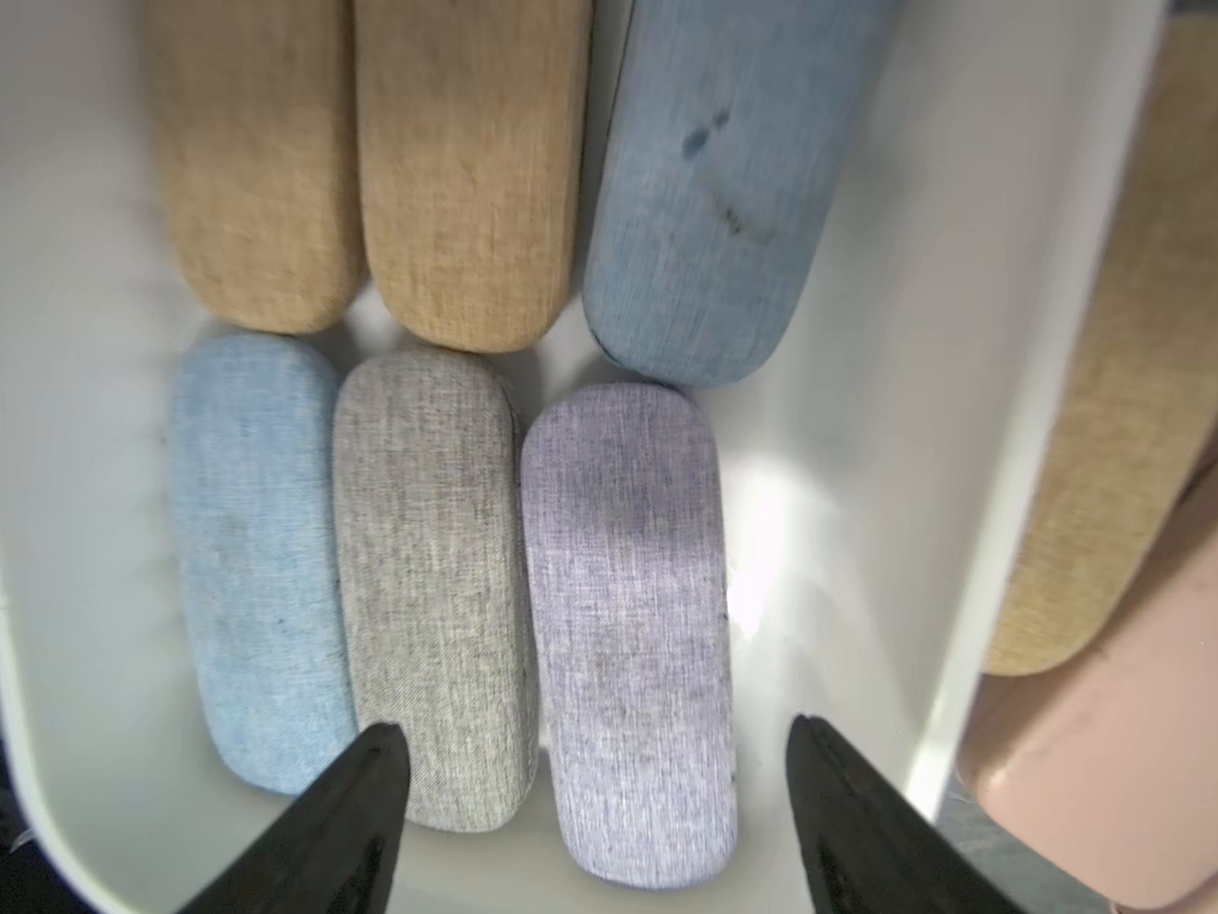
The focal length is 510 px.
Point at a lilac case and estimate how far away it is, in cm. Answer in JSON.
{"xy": [629, 618], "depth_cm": 15.1}
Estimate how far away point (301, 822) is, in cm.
6.9
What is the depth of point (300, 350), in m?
0.164
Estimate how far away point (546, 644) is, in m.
0.158
